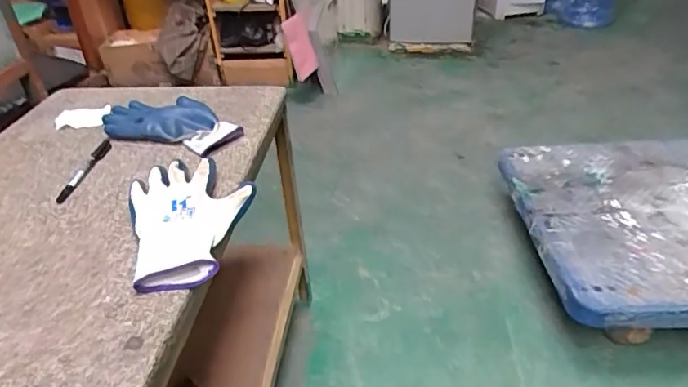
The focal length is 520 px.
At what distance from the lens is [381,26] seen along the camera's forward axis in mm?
2725

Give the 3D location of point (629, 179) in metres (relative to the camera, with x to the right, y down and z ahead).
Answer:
(0.686, -0.034, 1.262)

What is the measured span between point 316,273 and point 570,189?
2.080ft

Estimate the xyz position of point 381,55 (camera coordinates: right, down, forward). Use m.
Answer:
(0.171, -0.634, 2.415)

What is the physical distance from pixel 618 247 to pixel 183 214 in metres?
0.878

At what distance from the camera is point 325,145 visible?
5.565 ft

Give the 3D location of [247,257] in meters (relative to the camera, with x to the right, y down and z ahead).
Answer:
(-0.200, 0.133, 1.085)

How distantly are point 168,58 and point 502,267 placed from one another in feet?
4.963

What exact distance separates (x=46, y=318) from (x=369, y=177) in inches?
49.09

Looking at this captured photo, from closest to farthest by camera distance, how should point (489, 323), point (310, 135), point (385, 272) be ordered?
point (489, 323) < point (385, 272) < point (310, 135)

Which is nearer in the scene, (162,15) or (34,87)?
(34,87)

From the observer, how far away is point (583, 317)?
94.1cm

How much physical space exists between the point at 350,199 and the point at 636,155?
756 mm

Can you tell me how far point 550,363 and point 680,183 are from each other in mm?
555

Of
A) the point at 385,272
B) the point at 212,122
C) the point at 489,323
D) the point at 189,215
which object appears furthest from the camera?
the point at 385,272

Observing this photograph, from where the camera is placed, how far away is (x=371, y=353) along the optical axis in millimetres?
1058

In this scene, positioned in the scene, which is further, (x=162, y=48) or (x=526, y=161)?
(x=162, y=48)

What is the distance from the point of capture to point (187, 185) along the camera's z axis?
617 mm

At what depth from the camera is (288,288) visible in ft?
3.424

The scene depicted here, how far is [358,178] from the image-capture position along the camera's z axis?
167.0 centimetres

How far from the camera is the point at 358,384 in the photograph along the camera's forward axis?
3.334 ft

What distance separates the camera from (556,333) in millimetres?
1109

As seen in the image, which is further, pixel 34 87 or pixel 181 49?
pixel 181 49
